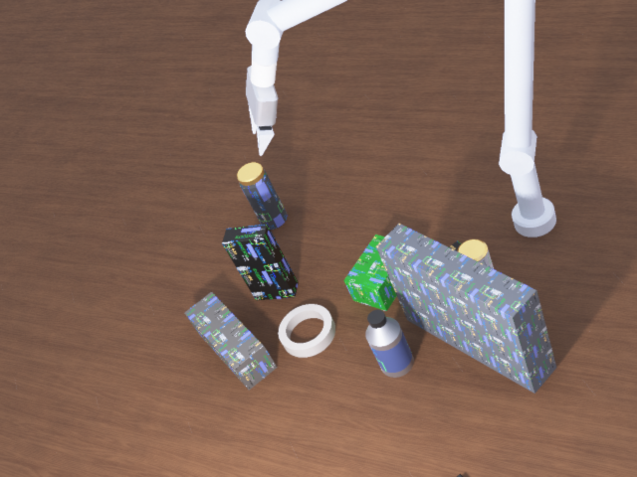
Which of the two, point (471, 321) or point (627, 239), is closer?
point (471, 321)

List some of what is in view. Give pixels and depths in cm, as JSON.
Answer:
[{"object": "bottle", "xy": [388, 345], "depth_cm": 158.2}, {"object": "jar", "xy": [262, 195], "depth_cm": 192.7}]

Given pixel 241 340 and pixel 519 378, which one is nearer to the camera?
pixel 519 378

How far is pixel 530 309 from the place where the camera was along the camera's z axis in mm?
1421

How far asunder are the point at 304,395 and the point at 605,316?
1.772ft

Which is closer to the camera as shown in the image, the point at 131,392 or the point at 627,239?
the point at 627,239

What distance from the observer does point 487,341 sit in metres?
1.53

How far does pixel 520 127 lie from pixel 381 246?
0.31 metres

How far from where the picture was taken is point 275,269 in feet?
5.89

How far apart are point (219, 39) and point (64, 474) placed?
4.302ft

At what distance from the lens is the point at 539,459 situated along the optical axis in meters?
1.46

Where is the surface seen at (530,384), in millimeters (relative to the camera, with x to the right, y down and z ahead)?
(343, 235, 1521)

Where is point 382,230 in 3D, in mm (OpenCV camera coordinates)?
(129, -17, 1898)

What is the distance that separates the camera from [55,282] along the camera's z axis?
212.0cm

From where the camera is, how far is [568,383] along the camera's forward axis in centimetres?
153.1

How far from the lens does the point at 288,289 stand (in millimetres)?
1836

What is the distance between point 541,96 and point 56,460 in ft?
4.04

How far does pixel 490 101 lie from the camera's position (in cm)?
205.2
